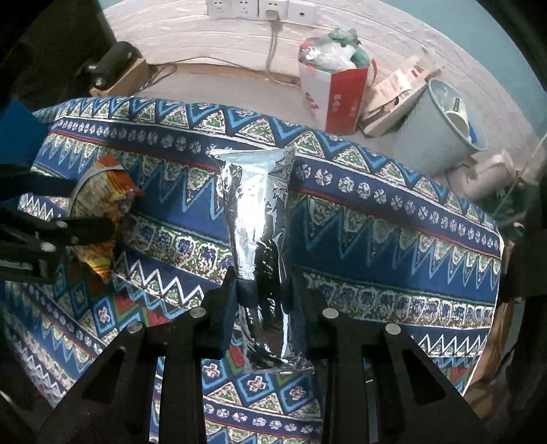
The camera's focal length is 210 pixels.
Looking at the spot at pixel column 311, row 348 and the spot at pixel column 265, row 110, the camera sits closer to the spot at pixel column 311, row 348.
Measured from the camera, the spot at pixel column 243, row 94 is 63.2 cm away.
The Euclidean distance from the spot at pixel column 370, row 170 to the spot at pixel column 265, row 110 measures 57.8 cm.
Measured in 3D, the distance from the spot at pixel column 379, row 178 to the spot at pixel column 275, row 128 is 8.5 cm.
Seen from the camera, the spot at pixel column 185, row 125 lies at a depth of 15.0 cm.
In the real scene, the spot at pixel column 185, row 125 and the spot at pixel column 243, row 94 are separated by 60.2 cm, point to point.
From where the picture was taken, the spot at pixel column 370, row 170 is about 13.7 cm away.
